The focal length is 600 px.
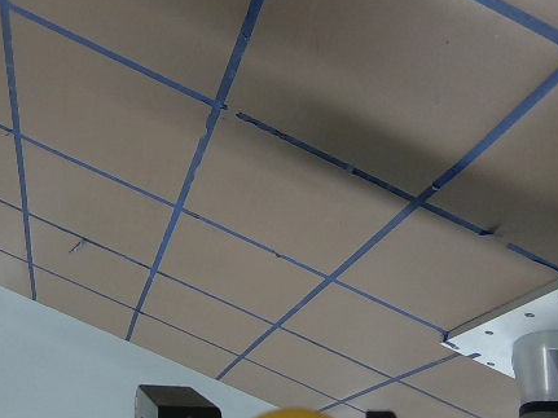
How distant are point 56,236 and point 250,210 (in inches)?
17.64

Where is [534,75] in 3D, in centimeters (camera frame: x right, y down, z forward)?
(20.2, -10.6, 49.3)

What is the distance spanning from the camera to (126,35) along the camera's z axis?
593mm

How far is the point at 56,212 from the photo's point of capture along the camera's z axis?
976mm

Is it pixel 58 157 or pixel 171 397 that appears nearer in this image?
pixel 171 397

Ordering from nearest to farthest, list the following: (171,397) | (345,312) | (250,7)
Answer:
(171,397) → (250,7) → (345,312)

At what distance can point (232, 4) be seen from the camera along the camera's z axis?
524 millimetres

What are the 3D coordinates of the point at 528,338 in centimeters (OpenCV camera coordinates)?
(32.4, 16.9, 79.5)

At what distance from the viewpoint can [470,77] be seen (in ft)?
1.681

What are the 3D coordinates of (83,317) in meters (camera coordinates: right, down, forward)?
(-0.463, 0.258, 1.399)

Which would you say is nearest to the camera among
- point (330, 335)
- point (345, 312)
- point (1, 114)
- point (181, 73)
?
point (181, 73)

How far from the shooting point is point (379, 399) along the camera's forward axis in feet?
3.994

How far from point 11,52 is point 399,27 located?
17.14 inches

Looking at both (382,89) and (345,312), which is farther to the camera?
(345,312)

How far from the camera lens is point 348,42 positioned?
0.520m

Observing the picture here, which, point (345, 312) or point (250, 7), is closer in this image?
point (250, 7)

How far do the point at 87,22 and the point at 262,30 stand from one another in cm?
18.5

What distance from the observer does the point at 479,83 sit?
1.688 ft

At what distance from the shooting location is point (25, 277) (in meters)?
1.293

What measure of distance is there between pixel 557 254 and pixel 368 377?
558 mm

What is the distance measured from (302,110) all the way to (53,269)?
2.607 feet

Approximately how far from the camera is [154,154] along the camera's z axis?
74.9 cm

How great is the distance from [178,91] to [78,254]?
56.7 centimetres
